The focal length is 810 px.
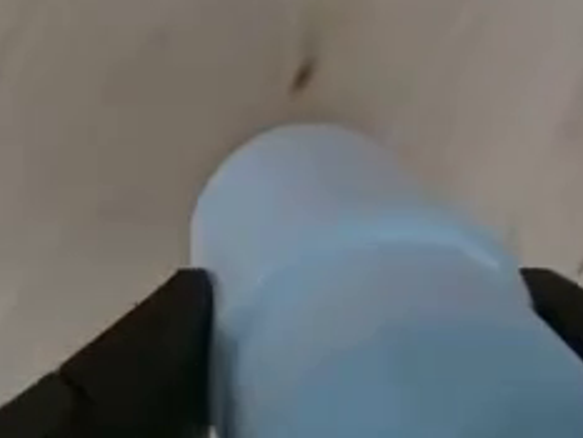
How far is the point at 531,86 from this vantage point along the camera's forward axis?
149 mm

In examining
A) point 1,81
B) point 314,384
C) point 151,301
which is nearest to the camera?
point 314,384

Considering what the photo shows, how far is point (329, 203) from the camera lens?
0.320 ft

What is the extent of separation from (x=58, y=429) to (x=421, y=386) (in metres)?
0.031

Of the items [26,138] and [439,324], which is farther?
[26,138]

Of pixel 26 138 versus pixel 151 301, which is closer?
pixel 151 301

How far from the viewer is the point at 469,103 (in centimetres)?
14.6

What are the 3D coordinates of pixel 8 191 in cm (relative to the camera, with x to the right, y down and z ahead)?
(-4.5, -0.4, 12.7)

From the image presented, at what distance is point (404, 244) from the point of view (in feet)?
0.278

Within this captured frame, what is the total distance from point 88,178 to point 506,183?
77 mm

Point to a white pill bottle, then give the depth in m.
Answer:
[396,359], 0.071 m

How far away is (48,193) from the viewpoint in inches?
5.08

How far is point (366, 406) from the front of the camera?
7.2 cm

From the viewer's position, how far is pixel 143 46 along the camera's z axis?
0.415ft

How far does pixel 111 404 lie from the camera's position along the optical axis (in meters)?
0.069

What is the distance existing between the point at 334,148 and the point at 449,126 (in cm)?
2.5

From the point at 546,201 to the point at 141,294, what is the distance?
7.9cm

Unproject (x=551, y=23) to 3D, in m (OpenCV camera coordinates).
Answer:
(0.047, -0.036, 0.147)
